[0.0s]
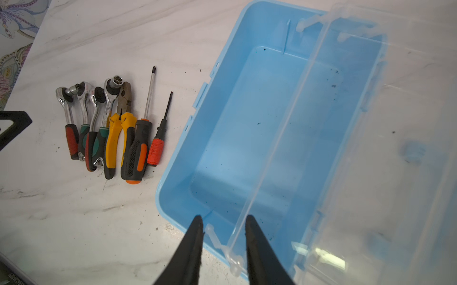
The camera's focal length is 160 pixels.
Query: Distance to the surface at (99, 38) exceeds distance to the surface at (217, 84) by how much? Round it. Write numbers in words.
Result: sixteen centimetres
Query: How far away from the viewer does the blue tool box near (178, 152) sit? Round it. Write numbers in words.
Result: nineteen centimetres
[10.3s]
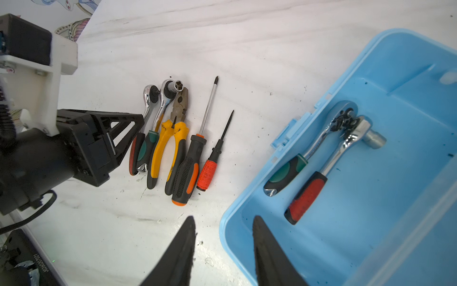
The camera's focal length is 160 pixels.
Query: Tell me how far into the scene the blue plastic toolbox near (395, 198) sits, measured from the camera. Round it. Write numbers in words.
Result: eighteen centimetres
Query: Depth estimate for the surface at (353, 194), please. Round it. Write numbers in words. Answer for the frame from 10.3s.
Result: nineteen centimetres
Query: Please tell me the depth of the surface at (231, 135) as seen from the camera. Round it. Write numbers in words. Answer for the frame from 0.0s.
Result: twenty-four centimetres
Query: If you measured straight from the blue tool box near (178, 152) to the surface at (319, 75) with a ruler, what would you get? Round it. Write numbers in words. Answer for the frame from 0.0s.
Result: twenty-two centimetres
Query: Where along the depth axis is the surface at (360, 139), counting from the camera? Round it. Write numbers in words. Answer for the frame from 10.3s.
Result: nineteen centimetres
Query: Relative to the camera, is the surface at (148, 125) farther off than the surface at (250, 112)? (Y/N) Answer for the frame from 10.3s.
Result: Y
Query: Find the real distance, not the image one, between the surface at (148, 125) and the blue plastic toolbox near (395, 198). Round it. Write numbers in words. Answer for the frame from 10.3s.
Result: thirty-six centimetres
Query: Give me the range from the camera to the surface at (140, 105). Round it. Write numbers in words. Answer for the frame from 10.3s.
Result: thirty-one centimetres
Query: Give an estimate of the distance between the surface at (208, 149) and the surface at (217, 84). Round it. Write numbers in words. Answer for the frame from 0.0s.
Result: nine centimetres
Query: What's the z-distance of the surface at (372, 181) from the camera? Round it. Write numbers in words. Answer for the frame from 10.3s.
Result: nineteen centimetres
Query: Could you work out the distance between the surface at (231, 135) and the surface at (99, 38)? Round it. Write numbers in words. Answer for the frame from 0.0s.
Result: thirty-seven centimetres
